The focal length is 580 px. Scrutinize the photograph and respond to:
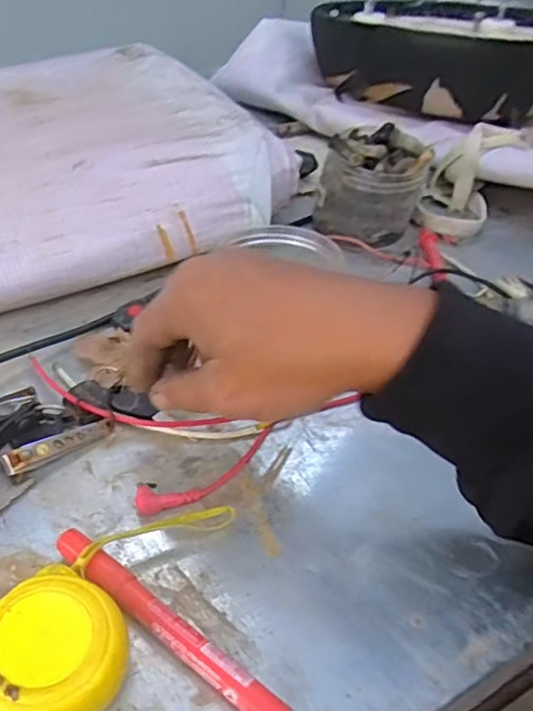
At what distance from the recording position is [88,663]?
0.699 feet

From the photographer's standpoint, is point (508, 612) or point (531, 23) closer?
point (508, 612)

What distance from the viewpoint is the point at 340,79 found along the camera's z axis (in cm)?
75.9

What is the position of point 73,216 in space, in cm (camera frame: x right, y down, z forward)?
(-14.3, -9.6, 44.2)

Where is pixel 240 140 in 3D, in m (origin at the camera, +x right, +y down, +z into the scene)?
(-0.027, -0.167, 0.533)

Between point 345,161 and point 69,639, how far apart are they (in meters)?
0.427

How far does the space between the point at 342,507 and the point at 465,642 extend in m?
0.093

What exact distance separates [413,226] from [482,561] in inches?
13.75

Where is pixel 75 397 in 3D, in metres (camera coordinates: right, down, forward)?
(-0.122, 0.029, 0.360)

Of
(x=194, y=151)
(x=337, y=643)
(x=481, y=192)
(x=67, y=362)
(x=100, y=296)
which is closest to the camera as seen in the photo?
(x=337, y=643)

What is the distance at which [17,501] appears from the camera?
30.8cm

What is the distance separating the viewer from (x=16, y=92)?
0.591 m

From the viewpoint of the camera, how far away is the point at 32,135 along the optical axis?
507 millimetres

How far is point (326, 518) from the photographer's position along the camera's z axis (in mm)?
325

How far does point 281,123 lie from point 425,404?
0.550 meters

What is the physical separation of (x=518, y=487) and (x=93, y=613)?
0.189 metres

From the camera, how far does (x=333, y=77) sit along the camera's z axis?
0.767 meters

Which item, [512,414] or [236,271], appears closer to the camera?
[512,414]

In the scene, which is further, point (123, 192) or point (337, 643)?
point (123, 192)

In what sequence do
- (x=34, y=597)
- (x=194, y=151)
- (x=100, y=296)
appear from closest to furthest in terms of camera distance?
(x=34, y=597) < (x=100, y=296) < (x=194, y=151)

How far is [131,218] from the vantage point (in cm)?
45.8

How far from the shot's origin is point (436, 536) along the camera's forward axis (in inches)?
12.85

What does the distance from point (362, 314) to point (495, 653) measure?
176 millimetres
